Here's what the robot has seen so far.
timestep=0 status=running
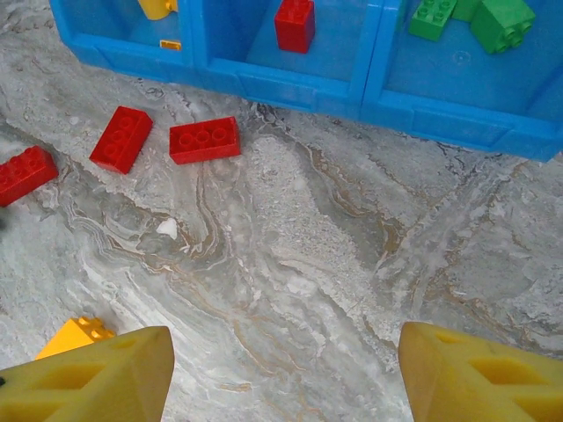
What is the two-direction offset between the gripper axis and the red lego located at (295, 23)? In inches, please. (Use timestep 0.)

0.5 to the right, 3.8 up

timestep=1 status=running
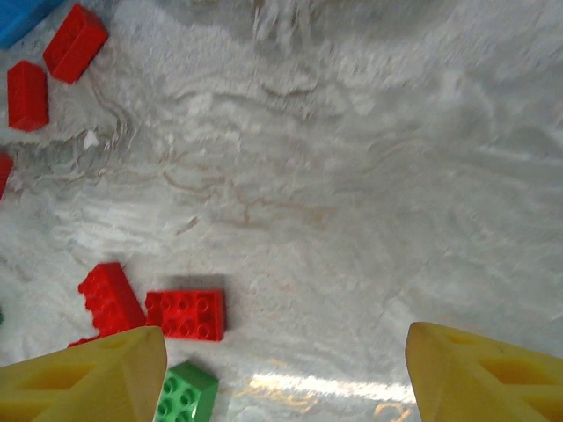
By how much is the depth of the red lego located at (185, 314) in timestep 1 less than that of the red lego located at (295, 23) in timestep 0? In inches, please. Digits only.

4.1

